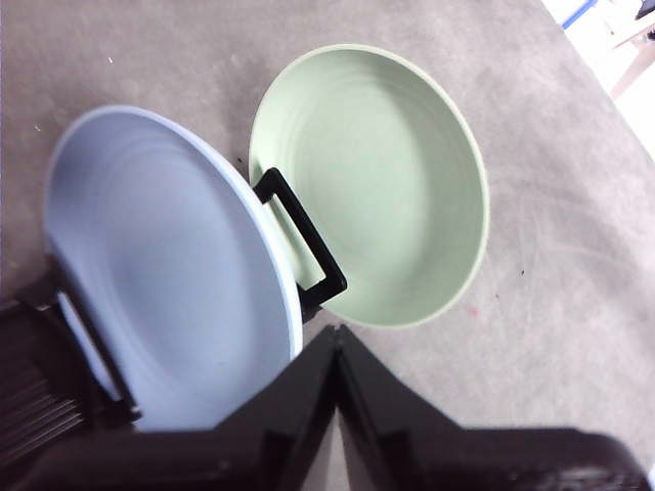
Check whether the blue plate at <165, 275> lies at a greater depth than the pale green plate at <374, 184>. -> no
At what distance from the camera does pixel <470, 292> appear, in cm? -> 48.0 centimeters, roughly.
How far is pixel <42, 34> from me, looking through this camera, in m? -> I'd say 0.395 meters.
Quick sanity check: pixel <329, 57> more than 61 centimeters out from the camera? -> no
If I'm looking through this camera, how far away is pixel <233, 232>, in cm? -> Its depth is about 24.2 centimeters.
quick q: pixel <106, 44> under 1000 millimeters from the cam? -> yes
